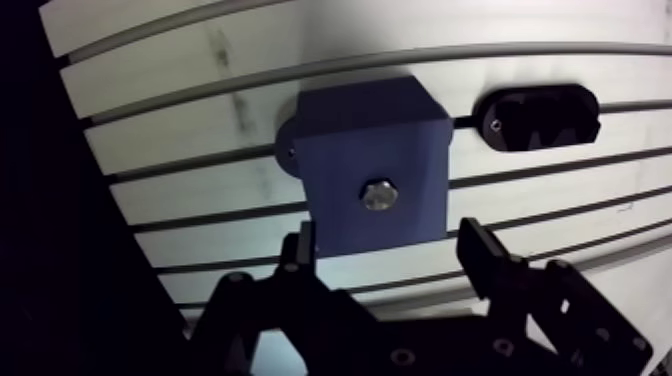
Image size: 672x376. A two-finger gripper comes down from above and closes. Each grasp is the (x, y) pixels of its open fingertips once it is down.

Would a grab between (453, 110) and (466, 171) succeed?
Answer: No

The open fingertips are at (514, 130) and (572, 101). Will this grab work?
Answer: No

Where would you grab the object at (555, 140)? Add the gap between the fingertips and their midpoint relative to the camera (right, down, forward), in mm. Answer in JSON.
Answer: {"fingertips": [[537, 68], [548, 157]], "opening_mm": 73, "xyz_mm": [157, -54, 234]}

